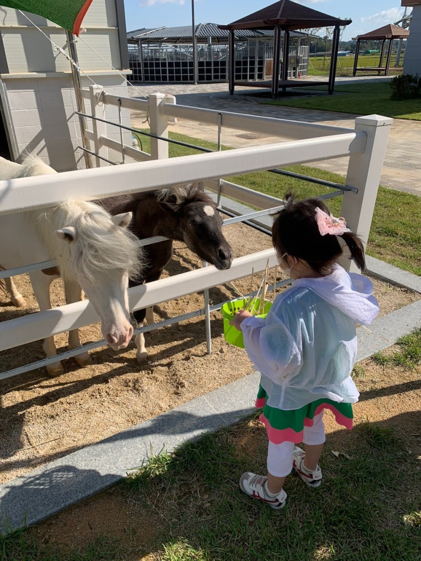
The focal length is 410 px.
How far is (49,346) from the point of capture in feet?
9.64

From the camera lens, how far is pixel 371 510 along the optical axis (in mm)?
1841

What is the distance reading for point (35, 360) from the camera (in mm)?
3012

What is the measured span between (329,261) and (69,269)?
3.86 feet

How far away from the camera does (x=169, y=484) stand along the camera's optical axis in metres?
1.97

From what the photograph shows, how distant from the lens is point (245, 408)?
2.40 metres

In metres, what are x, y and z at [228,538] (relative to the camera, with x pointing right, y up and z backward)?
(0.08, -1.10, -1.74)

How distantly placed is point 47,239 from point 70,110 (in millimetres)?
5817

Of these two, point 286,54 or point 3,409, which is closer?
point 3,409

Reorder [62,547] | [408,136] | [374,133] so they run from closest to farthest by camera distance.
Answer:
1. [62,547]
2. [374,133]
3. [408,136]

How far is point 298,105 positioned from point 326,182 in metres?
16.1

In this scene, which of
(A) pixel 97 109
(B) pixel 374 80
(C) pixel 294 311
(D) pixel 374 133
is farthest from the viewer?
(B) pixel 374 80

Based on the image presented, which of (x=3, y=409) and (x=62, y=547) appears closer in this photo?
(x=62, y=547)

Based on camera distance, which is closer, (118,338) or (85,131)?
(118,338)

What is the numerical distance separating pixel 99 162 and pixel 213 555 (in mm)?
6303

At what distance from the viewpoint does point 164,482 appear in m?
1.98

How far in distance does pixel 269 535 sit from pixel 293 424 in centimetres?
51

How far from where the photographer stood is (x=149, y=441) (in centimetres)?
217

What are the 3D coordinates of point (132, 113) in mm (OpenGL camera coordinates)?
(-3314, 7135, -17422)

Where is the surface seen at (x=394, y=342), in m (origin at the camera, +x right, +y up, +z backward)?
(1.33, -0.45, -2.96)

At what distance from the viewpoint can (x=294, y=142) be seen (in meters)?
2.06

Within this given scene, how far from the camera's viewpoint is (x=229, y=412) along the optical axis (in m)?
2.37

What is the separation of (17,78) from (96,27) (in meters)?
1.54
